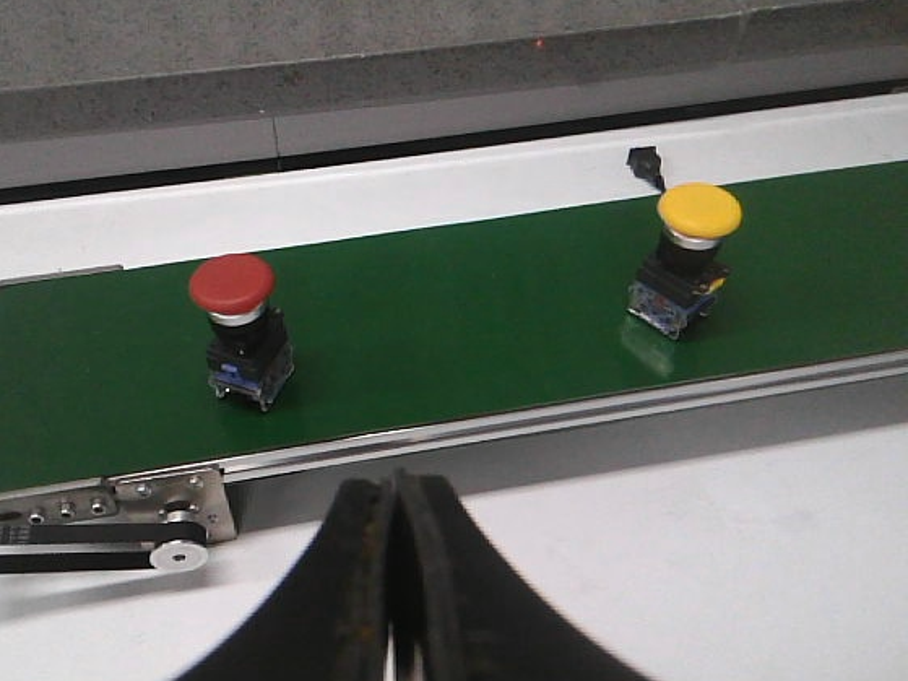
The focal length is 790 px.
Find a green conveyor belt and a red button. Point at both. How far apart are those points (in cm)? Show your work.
Green conveyor belt: pixel (437, 325), depth: about 43.8 cm
Red button: pixel (231, 285), depth: about 35.2 cm
Offset across the image: about 9.8 cm
Depth offset = 43.8 - 35.2 = 8.6 cm
Straight-line distance = sqrt(offset across the image^2 + depth offset^2) = sqrt(9.8^2 + 8.6^2) = 13.0 cm
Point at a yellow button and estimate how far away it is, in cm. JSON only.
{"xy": [692, 208], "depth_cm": 38.0}
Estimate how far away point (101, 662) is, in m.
0.39
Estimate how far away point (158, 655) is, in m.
0.39
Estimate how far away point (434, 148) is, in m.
0.67
